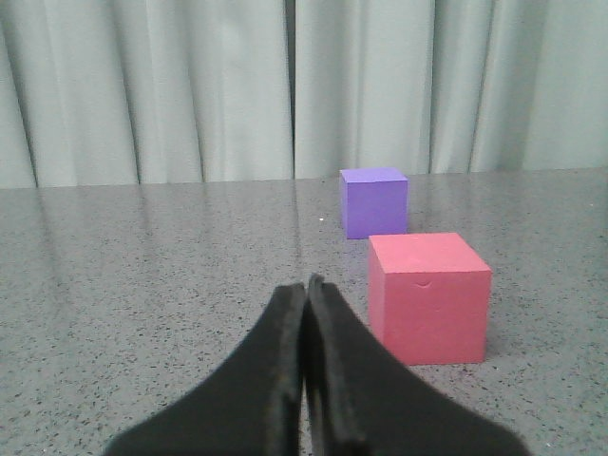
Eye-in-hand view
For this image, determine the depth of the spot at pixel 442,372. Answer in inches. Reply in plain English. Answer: The camera is 11 in from the spot at pixel 442,372.
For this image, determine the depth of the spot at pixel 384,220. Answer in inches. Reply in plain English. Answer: The camera is 18 in from the spot at pixel 384,220.
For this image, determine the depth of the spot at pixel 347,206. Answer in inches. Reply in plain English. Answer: The camera is 18 in from the spot at pixel 347,206.
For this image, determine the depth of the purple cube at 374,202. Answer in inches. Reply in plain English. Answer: The camera is 18 in from the purple cube at 374,202.
